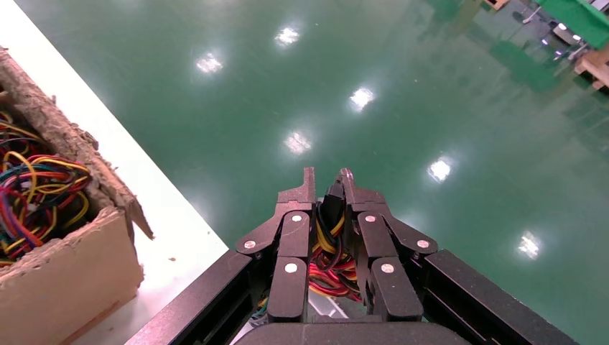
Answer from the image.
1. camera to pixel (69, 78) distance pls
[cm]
It's about 59.7 centimetres away.
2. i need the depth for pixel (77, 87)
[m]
The depth is 0.594 metres.
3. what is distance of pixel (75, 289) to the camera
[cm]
I'd estimate 27.7 centimetres.
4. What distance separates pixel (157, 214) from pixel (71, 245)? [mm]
Estimated: 299 millimetres.
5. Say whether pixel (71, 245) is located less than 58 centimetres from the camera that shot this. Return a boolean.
True
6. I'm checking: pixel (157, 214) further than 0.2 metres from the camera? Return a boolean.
True
